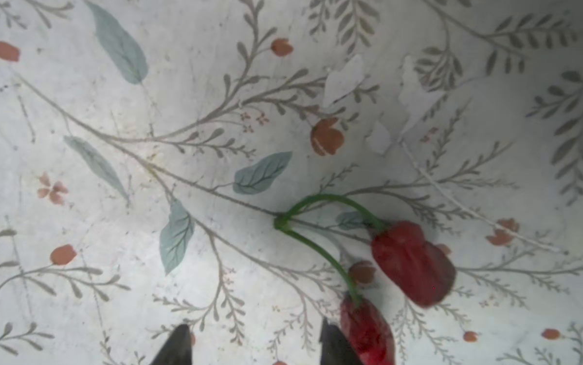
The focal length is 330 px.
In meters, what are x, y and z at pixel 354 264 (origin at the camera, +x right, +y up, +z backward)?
(0.024, -0.030, -0.137)

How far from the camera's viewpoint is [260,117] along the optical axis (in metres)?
0.110

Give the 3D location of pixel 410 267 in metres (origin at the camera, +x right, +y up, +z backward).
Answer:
(0.037, -0.025, -0.112)

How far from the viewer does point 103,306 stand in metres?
0.132

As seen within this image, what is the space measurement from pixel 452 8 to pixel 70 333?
184 mm

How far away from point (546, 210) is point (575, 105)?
0.125 feet

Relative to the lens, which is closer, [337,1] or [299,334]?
[337,1]

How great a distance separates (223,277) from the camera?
13.3cm

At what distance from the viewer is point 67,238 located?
11.8 centimetres

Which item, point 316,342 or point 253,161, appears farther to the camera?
point 316,342

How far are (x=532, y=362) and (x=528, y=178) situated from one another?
0.296 feet

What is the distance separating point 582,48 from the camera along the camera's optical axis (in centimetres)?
11.4

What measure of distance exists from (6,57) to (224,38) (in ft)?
0.226

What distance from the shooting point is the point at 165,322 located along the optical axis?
0.138 meters

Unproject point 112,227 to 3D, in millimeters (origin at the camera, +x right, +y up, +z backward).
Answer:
(-68, -16, -119)

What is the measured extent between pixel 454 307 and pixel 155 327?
0.128 m

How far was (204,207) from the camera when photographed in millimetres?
120

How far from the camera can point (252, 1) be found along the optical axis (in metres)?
0.096

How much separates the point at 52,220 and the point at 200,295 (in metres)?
0.063

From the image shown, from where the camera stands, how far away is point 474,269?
0.145 m
